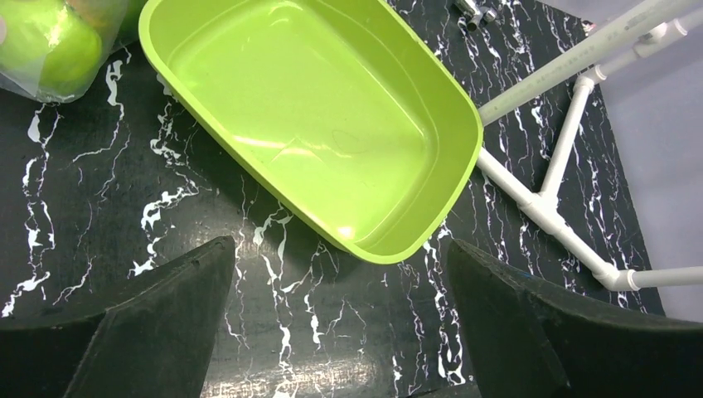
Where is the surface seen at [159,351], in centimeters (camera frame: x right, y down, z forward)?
(-4.7, 3.8, 9.0)

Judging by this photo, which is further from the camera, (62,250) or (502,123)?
(502,123)

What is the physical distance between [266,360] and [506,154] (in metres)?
0.480

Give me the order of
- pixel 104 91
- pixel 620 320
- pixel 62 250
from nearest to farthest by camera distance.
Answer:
1. pixel 620 320
2. pixel 62 250
3. pixel 104 91

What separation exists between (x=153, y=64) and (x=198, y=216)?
14.7 cm

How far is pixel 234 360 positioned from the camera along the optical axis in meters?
0.345

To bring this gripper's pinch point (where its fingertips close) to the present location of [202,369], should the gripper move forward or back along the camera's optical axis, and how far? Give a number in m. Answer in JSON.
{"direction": "back", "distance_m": 0.030}

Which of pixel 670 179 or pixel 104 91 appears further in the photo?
pixel 670 179

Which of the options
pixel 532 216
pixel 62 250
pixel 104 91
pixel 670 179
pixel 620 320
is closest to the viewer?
pixel 620 320

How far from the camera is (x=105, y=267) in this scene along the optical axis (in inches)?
12.63

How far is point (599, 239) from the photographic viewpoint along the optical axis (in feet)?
2.096

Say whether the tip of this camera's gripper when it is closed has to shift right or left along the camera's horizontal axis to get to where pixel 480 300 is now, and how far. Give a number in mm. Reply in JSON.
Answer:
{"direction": "right", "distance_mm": 45}

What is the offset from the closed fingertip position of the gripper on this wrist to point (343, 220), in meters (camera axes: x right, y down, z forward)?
(0.001, 0.004, 0.280)

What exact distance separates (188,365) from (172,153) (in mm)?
312

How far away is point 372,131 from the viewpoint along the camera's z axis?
1.586ft

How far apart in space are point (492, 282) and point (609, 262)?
0.688 metres

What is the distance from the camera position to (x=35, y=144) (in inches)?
12.71

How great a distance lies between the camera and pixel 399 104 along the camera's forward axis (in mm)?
513

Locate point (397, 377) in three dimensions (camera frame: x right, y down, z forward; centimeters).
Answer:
(6.0, 20.1, 41.0)

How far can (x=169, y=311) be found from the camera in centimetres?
9.5

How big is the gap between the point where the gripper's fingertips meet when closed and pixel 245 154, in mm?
200

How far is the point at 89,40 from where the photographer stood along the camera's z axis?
0.282 metres

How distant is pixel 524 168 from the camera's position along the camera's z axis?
0.601m

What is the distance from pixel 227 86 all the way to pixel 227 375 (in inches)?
12.12

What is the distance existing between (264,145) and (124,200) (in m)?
0.152

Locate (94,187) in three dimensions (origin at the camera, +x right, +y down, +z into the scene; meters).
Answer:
(-0.235, -0.014, 0.334)

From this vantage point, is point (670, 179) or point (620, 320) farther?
point (670, 179)
